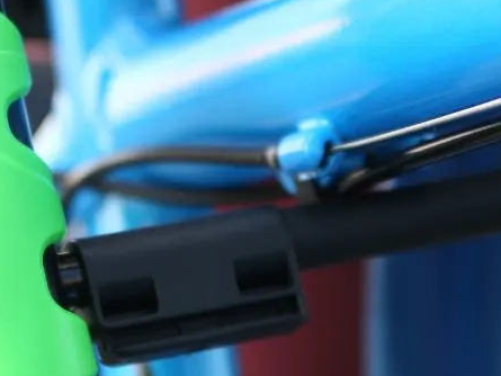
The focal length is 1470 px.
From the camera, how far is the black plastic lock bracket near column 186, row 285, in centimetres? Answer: Approximately 35.4cm.
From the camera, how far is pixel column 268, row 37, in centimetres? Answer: Approximately 40.7cm.
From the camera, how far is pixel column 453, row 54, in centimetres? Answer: Approximately 34.3cm.
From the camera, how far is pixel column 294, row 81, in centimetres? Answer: Approximately 39.8cm.
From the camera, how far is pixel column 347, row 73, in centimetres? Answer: Approximately 37.6cm.
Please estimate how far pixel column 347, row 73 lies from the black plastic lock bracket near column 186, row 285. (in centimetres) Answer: Best guess: 7.0cm.
